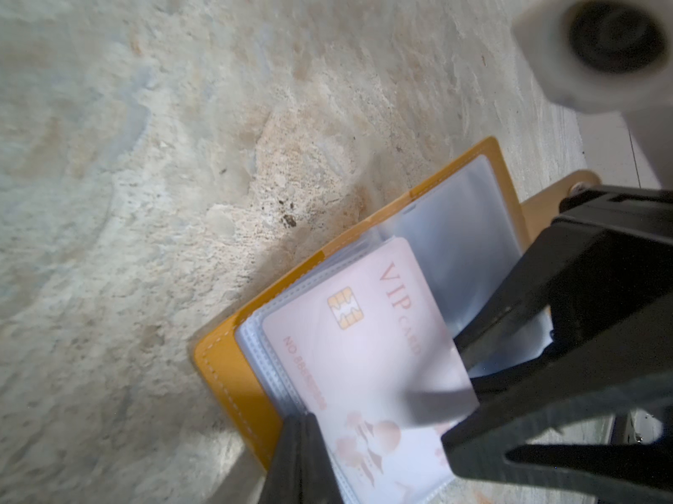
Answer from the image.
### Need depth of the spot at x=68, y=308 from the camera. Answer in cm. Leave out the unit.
6.1

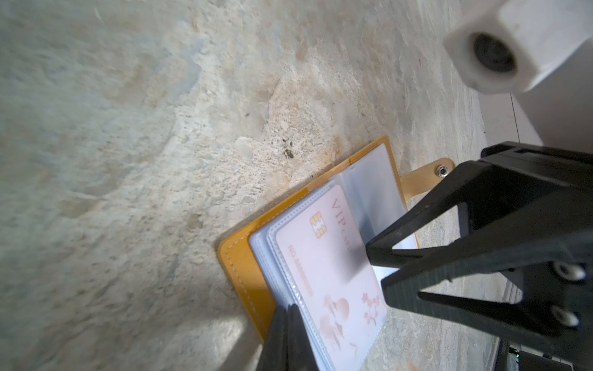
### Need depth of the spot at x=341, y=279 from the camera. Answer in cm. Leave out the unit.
11.5

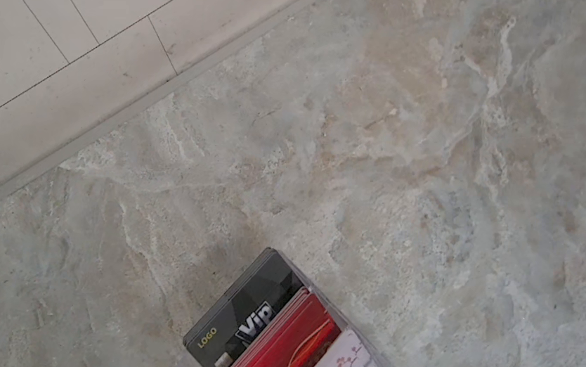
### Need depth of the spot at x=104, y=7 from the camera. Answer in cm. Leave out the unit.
44.9

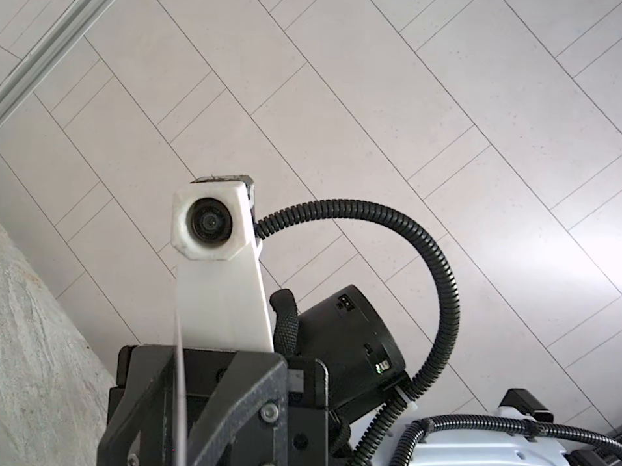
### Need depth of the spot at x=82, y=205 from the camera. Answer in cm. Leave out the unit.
70.8

